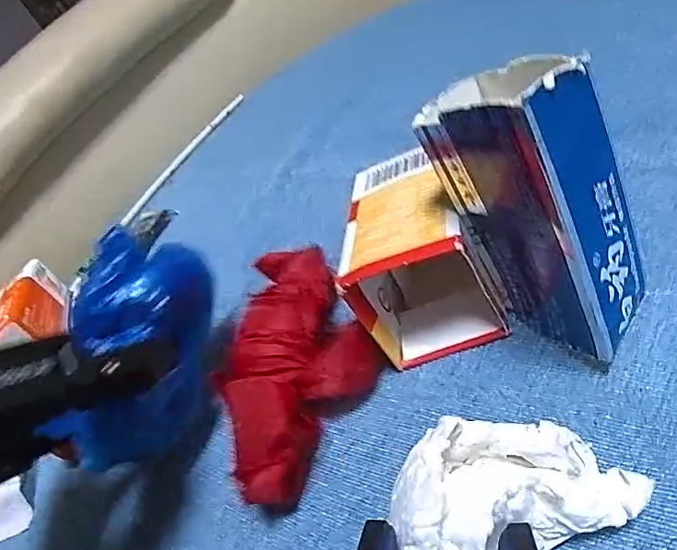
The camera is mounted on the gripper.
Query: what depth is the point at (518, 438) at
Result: 14.3 cm.
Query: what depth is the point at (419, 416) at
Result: 19.8 cm.
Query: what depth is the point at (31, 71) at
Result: 56.4 cm.
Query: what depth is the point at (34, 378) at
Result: 14.6 cm.
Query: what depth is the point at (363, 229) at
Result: 20.8 cm.
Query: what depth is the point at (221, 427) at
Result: 25.7 cm.
